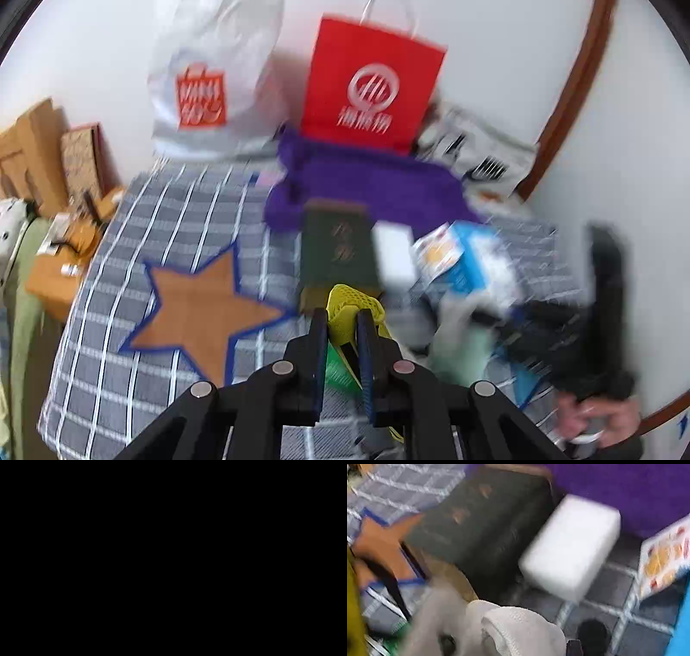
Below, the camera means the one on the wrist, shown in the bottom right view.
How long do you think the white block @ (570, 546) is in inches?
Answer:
roughly 3.3 inches
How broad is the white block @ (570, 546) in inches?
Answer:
roughly 2.2 inches
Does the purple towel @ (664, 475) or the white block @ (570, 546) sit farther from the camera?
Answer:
the purple towel
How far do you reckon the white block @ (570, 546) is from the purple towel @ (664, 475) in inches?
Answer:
roughly 7.0 inches
